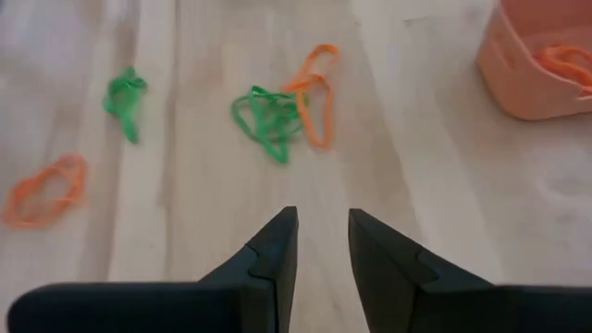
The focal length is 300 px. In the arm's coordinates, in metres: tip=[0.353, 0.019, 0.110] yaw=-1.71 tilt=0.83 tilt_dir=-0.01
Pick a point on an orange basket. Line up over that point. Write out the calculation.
Orange basket: at (531, 23)
Where the gripper would land: (334, 266)
Error right in the picture ≈ 0.182 m
Error up in the picture ≈ 0.197 m
Picture right, in the arm's axes = (cos(yaw), sin(yaw)) = (cos(-1.71), sin(-1.71)) = (-0.139, -0.990)
Picture up, in the arm's axes = (-sin(yaw), cos(yaw)) = (0.990, -0.139)
Move = error right * picture right + error up * picture up = 0.182 * (-0.139, -0.990) + 0.197 * (0.990, -0.139) = (0.170, -0.208) m
Goal = tip + move = (0.353, 0.019) + (0.170, -0.208) = (0.523, -0.189) m
Length of the move = sqrt(0.170^2 + (-0.208)^2) = 0.269 m
Already lined up (within 0.02 m)? 0.269 >= 0.02, so no
